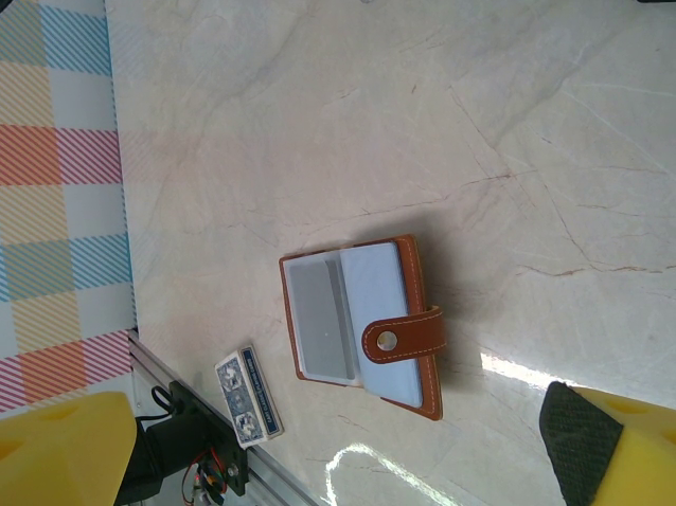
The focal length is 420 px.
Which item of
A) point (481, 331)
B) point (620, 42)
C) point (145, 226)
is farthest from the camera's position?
point (145, 226)

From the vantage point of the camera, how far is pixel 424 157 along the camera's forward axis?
0.239 metres

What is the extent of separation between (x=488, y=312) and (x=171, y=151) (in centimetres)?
42.6

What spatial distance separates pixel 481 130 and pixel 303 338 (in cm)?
19.9

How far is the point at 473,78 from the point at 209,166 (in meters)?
0.301

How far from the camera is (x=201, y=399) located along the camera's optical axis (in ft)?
1.761

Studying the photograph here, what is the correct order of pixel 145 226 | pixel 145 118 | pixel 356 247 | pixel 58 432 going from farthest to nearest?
pixel 145 226 > pixel 145 118 > pixel 356 247 > pixel 58 432

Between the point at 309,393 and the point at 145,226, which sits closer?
the point at 309,393

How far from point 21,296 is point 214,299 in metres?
0.389

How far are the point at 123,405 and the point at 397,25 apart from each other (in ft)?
0.779

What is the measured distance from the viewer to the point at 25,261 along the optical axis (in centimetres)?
62.9

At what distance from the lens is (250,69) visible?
35.3cm

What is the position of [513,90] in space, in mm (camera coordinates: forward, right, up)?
(197, 83, 77)

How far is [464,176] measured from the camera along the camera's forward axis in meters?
0.222

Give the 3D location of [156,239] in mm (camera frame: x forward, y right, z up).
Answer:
(580, -255, 19)

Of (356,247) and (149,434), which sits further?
(149,434)

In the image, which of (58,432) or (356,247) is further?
(356,247)

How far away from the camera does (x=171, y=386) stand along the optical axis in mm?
590

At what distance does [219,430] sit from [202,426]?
37 millimetres

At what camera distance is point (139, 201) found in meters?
0.612

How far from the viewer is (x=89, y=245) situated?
2.250 ft

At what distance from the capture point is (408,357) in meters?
0.202

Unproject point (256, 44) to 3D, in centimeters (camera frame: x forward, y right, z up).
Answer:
(34.2, -6.7, 17.2)
